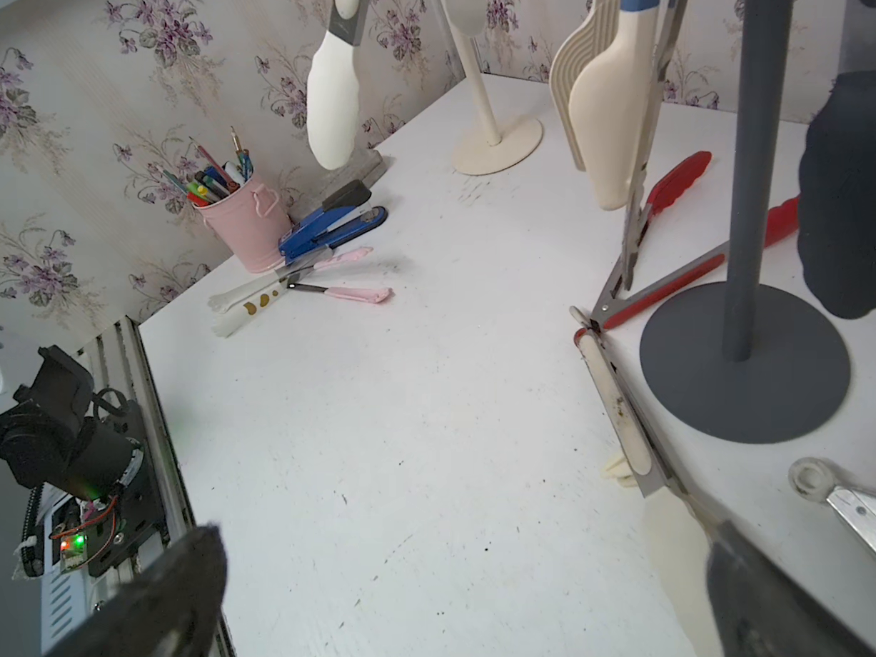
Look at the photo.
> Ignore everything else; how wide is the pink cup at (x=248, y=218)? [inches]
My estimate is 3.6 inches.
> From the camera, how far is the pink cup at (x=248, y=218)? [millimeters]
It's roughly 644 millimeters from the lens.
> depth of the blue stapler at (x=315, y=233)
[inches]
The camera is 26.1 inches from the blue stapler at (x=315, y=233).
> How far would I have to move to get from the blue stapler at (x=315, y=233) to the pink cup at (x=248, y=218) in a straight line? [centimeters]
They're about 8.8 centimeters apart.
